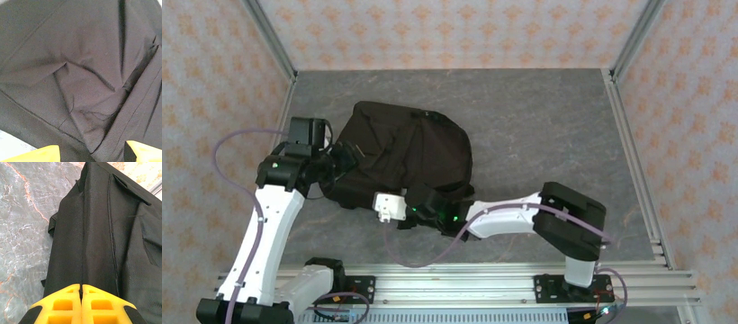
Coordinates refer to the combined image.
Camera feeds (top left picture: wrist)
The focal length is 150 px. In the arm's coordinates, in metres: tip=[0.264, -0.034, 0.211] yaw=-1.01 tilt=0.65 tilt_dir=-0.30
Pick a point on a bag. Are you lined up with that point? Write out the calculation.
Bag: pixel (99, 116)
Going straight down, the gripper lands at: (54, 122)
Gap right in the image ≈ 0.056 m
Gap up in the image ≈ 0.001 m
Image right, in the arm's axes = (cos(yaw), sin(yaw)) = (cos(-1.01), sin(-1.01)) = (0.532, -0.847)
Image up, in the arm's axes = (-sin(yaw), cos(yaw)) = (0.847, 0.532)
Move = gap right × image right + gap up × image up = 0.056 × (0.532, -0.847) + 0.001 × (0.847, 0.532) = (0.031, -0.047) m
Goal = tip + move = (0.264, -0.034) + (0.031, -0.047) = (0.295, -0.081) m
Distance to move = √(0.031² + (-0.047)²) = 0.056 m
Lined up (within 0.02 m)? 0.056 ≥ 0.02, so no
